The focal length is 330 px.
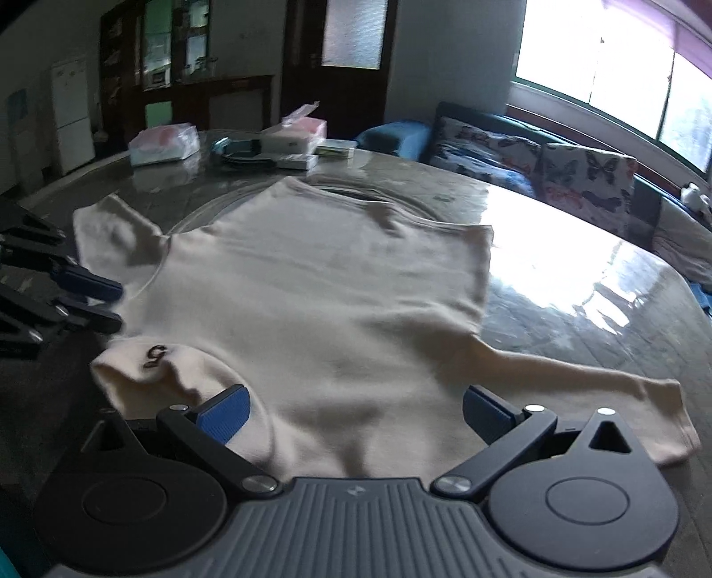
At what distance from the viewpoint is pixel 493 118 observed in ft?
5.23

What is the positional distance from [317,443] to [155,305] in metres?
0.16

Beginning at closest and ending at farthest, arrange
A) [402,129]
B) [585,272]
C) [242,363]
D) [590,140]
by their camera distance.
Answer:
[242,363]
[585,272]
[402,129]
[590,140]

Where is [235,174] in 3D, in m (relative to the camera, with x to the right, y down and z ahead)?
(-0.184, -0.205, 0.454)

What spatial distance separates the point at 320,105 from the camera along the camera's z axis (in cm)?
224.5

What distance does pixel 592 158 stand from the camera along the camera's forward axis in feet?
4.51

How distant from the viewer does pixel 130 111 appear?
272.1cm

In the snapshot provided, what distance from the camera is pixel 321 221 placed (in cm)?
35.1

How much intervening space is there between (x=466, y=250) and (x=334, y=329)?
0.597 ft

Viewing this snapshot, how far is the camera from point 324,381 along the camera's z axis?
18.5 centimetres

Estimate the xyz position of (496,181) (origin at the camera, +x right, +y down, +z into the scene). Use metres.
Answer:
(0.716, -0.645, 1.490)

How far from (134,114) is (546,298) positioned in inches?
170.55

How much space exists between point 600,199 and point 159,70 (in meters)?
4.90

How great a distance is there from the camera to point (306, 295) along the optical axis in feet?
0.82

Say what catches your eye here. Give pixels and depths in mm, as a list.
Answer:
- cream sweater (321, 303): 245 mm

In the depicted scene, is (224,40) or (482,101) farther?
(224,40)

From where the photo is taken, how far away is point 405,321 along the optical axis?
0.23 m

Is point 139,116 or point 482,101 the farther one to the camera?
point 139,116
